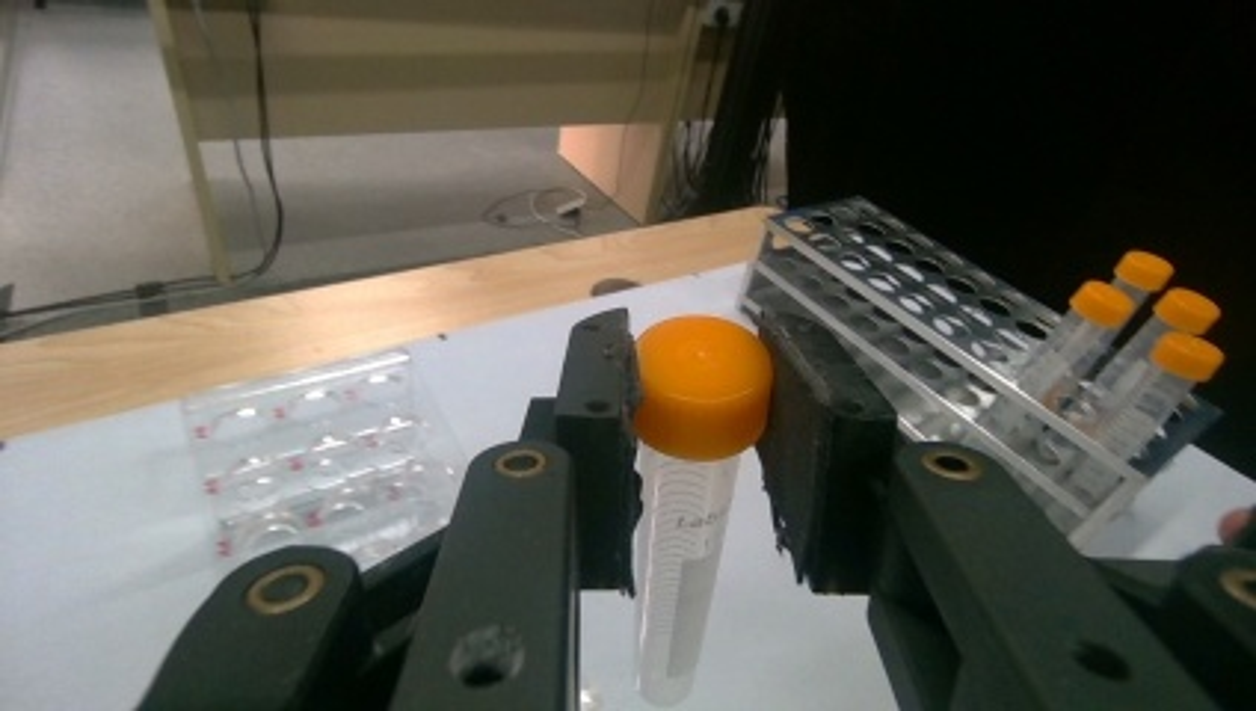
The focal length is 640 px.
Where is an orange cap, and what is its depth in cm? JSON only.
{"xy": [703, 362], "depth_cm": 8.8}
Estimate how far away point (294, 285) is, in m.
1.472
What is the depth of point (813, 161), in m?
1.436
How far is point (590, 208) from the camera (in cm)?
204.5
